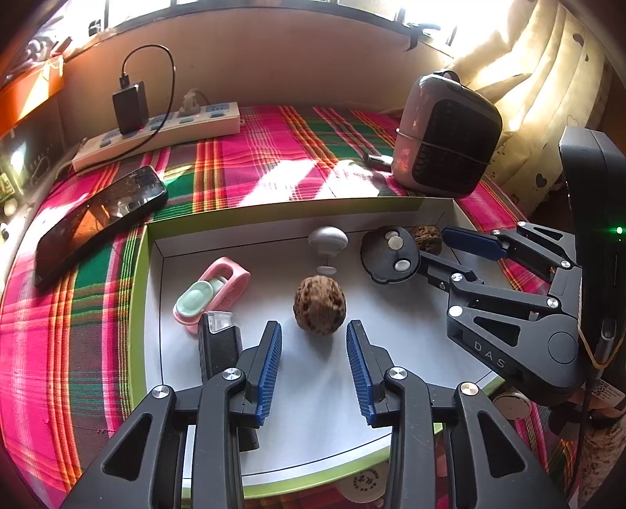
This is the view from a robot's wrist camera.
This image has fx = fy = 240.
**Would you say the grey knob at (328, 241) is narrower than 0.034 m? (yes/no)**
yes

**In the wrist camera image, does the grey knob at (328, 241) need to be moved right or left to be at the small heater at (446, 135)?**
right

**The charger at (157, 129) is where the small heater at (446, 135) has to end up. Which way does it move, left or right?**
left

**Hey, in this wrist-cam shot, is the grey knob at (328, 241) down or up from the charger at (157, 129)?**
down

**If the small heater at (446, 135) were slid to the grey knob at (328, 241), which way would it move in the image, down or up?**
down

